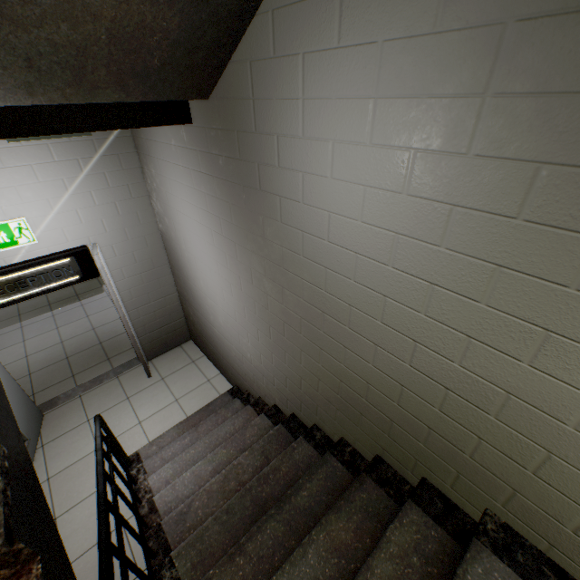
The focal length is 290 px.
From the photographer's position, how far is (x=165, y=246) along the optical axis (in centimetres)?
405

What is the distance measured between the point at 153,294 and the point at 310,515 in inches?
137

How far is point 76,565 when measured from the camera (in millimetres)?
2645

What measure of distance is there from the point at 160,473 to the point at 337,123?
128 inches

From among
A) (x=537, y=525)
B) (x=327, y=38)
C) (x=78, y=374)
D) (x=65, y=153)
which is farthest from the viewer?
(x=78, y=374)

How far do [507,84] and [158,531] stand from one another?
3.13m

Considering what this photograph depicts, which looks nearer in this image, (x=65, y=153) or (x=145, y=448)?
(x=65, y=153)

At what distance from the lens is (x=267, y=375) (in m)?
3.04

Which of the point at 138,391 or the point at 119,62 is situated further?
the point at 138,391

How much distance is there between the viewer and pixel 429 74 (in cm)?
95

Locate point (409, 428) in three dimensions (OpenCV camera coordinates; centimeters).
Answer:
(70, 81, 169)

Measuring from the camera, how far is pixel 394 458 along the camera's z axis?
1.92 metres

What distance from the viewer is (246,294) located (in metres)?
2.66

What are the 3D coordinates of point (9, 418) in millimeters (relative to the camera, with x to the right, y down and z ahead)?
(-1030, 471, 1064)

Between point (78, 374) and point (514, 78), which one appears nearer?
point (514, 78)

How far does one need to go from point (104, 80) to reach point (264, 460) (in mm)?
2839

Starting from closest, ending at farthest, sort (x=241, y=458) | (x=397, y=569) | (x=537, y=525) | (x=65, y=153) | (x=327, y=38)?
(x=327, y=38) < (x=537, y=525) < (x=397, y=569) < (x=241, y=458) < (x=65, y=153)

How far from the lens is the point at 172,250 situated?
12.7ft

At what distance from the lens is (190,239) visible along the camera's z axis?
3.19m

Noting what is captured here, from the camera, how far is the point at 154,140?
113 inches

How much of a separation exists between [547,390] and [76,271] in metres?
8.03

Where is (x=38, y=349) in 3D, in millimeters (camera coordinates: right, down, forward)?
(-4302, 1015, 4961)

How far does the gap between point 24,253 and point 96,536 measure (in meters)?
2.96
